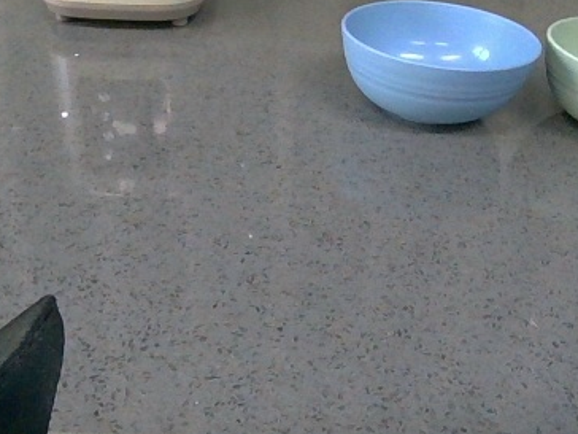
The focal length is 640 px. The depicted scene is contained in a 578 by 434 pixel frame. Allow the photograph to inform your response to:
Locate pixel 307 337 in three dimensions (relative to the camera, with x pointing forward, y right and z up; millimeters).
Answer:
(268, 7, -50)

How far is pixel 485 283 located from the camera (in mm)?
305

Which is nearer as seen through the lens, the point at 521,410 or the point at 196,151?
the point at 521,410

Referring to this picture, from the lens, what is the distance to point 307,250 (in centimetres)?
31.6

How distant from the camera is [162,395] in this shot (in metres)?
0.239

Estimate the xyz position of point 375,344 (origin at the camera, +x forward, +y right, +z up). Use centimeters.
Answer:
(26.8, 3.6, -5.2)

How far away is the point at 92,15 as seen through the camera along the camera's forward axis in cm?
54.4

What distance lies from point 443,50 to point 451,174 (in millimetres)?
143

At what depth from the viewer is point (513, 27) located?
448 mm

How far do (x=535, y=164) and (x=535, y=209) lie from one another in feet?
0.173

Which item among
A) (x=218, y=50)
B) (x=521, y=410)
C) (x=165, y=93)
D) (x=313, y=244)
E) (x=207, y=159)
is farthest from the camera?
(x=218, y=50)

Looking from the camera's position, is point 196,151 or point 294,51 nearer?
point 196,151

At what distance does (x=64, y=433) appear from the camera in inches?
8.80

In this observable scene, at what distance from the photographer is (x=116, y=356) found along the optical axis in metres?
0.253

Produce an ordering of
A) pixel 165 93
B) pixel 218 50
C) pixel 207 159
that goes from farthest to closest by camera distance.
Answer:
1. pixel 218 50
2. pixel 165 93
3. pixel 207 159

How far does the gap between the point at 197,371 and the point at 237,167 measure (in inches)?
6.18

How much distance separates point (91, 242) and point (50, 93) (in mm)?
190

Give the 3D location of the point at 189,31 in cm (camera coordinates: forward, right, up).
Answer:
(57.4, -9.2, 17.2)

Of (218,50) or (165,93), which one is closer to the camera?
(165,93)

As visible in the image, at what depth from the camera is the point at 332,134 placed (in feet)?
1.376

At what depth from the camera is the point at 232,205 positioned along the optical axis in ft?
1.130

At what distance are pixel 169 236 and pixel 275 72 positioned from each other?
8.92 inches

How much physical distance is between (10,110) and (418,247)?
291 millimetres
